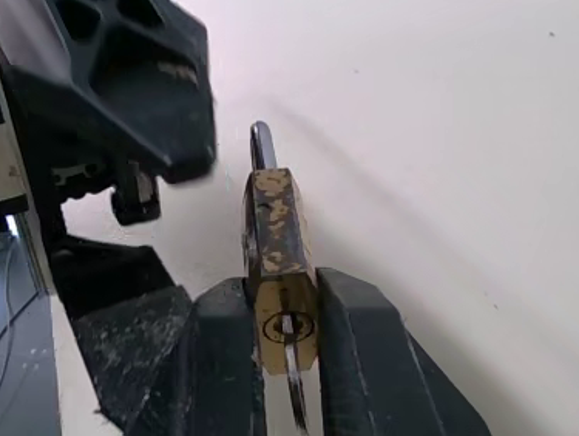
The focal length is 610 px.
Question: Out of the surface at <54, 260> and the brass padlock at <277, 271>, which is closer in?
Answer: The brass padlock at <277, 271>.

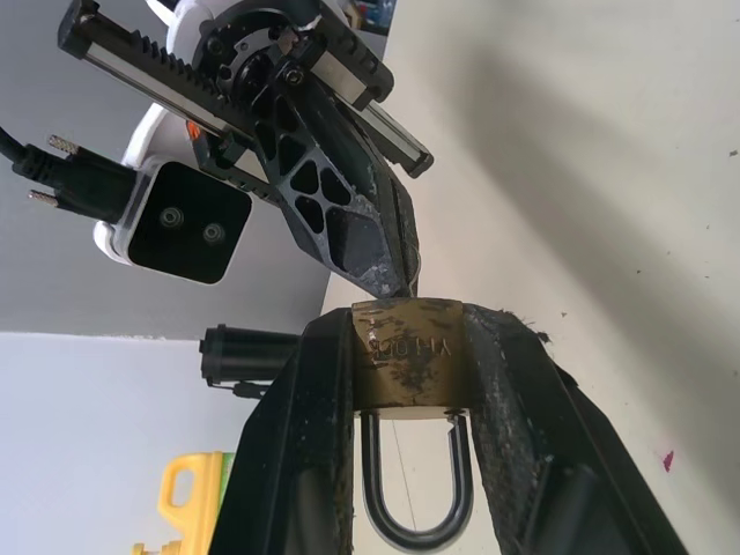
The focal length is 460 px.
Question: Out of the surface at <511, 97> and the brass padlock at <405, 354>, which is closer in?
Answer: The brass padlock at <405, 354>.

